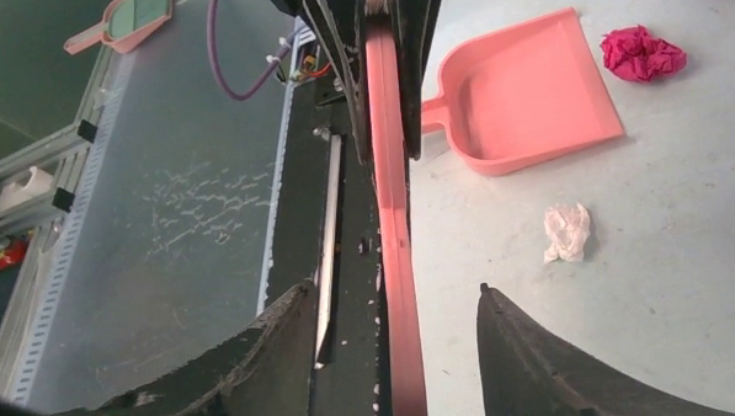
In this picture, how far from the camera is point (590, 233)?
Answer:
Depth: 36.2 centimetres.
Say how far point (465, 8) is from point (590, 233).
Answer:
The distance is about 28.5 centimetres.
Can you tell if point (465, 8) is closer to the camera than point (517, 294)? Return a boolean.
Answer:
False
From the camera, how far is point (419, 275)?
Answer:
Approximately 42.0 centimetres.
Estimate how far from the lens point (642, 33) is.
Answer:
Its depth is about 38.5 centimetres.
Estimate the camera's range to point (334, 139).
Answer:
It's about 54.3 centimetres away.
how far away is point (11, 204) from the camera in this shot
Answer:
About 84.6 centimetres from the camera.
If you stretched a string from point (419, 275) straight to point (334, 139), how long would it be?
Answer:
About 18.8 centimetres.
